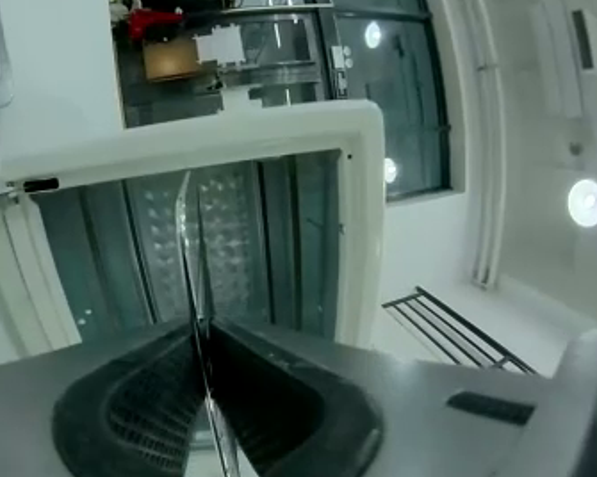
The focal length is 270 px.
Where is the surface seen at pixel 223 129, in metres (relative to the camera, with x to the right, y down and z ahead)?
(-0.039, -0.060, 0.136)

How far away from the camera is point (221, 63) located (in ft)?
8.286

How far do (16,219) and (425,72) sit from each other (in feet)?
15.328

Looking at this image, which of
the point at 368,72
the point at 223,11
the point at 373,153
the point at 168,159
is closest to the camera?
the point at 168,159

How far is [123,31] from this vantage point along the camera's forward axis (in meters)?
1.858

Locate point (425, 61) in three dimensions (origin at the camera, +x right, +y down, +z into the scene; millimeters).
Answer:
(2024, -2434, 3520)

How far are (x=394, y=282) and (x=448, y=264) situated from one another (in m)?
1.011

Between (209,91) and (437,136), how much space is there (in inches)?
131.50

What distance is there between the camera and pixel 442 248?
411.1 cm

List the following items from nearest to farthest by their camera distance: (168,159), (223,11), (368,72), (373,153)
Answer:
(168,159), (373,153), (223,11), (368,72)

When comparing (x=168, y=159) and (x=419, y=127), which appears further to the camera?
(x=419, y=127)

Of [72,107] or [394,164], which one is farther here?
[394,164]

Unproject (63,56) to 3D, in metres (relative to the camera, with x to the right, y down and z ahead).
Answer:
(-0.256, -0.209, 0.182)

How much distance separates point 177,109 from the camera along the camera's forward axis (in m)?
2.517

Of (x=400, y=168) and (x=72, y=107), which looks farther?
(x=400, y=168)

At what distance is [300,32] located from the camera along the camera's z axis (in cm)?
272.4

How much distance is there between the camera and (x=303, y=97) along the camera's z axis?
295.9cm

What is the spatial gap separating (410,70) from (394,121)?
0.823 metres

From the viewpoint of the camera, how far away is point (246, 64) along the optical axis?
2628 millimetres

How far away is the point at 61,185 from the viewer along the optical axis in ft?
0.372

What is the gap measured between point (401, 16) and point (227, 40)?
260.8cm

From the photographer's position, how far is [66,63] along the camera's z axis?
0.192 metres

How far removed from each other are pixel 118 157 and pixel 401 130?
4.125m
